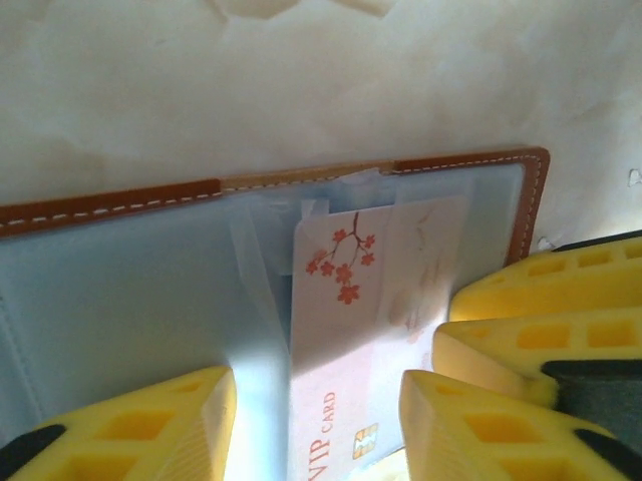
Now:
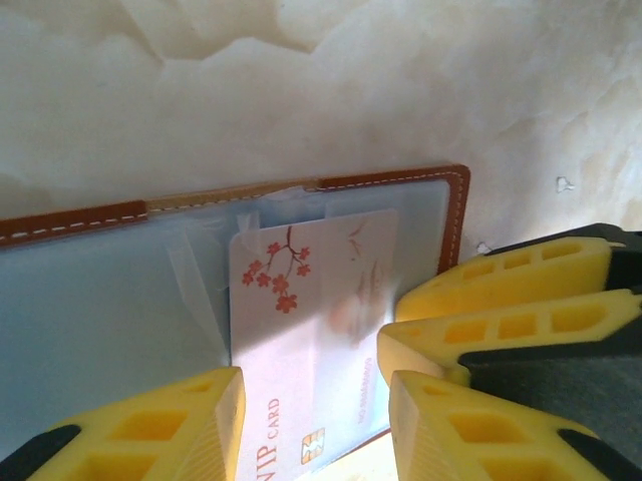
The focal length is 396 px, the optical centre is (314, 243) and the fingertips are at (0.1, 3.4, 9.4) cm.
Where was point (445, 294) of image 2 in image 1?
[509, 291]
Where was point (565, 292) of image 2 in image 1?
out of view
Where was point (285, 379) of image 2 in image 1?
[342, 373]
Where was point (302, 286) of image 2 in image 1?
[365, 276]
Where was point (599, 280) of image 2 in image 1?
out of view
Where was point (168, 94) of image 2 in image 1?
[230, 56]
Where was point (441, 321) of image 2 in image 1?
[513, 322]
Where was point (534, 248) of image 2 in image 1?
[614, 245]
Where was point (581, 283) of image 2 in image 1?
out of view
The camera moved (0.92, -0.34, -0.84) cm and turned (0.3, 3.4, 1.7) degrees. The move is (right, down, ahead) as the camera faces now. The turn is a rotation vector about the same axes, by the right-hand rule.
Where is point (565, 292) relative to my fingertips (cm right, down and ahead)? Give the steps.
In image 1: out of view, so can't triangulate
Estimated depth ≈ 10.9 cm
Right of the camera = (x - centre x) × depth / focal length = (565 - 314) × 10.9 / 396 = 6.9 cm
Down from the camera = (y - centre y) × depth / focal length = (292 - 243) × 10.9 / 396 = 1.3 cm
Offset = (right, down, depth) - fingertips = (6.9, 1.3, 10.9) - (0.1, 3.4, 9.4) = (6.8, -2.1, 1.5) cm
Is that point where the fingertips would close? no
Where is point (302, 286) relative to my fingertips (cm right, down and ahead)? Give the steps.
In image 1: (365, 276)
Lens distortion: small
Without the rotation = (365, 276) rotated by (-0.3, -3.4, -1.7) degrees = (342, 277)
Parallax in x = 342 - 302 = 40 px
Pixels from centre = 342 - 314 = 28 px
Depth = (focal length × move right - pixels from centre × move ahead) / parallax = (396 × 0.92 - 28 × (-0.84)) / 40 = (364.32 - (-23.52)) / 40 = 387.84 / 40 = 9.7 cm
Right of the camera = (x - centre x) × depth / focal length = (302 - 314) × 9.7 / 396 = -0.3 cm
Down from the camera = (y - centre y) × depth / focal length = (286 - 243) × 9.7 / 396 = 1.1 cm
Offset = (right, down, depth) - fingertips = (-0.3, 1.1, 9.7) - (0.1, 3.4, 9.4) = (-0.4, -2.3, 0.3) cm
Is that point where the fingertips would close? no
